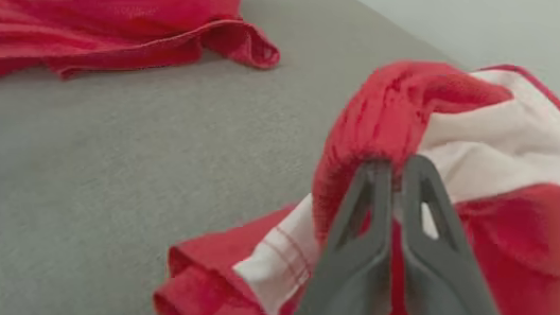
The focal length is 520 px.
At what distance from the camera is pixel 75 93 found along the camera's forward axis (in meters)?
0.371

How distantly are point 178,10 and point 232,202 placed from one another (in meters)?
0.175

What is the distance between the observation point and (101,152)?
1.072 ft

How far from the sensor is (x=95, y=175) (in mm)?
312

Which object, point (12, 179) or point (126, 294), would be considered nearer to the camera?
point (126, 294)

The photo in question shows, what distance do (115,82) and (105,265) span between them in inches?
6.12

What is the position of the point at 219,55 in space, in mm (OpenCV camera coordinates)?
(-46, -78, 414)

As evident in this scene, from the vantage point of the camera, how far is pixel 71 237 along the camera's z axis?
0.282m

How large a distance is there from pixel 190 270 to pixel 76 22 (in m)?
0.249

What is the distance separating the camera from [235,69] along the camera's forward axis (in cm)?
39.9

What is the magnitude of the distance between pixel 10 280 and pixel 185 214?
0.254 ft

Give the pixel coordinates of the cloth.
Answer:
(477, 158)

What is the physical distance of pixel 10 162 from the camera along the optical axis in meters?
0.326

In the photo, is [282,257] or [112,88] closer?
[282,257]

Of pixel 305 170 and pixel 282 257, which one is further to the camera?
pixel 305 170

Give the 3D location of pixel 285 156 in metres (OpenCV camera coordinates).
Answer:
(0.004, -0.001, 0.321)

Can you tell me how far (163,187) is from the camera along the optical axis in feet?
0.992

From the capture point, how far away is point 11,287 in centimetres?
26.5
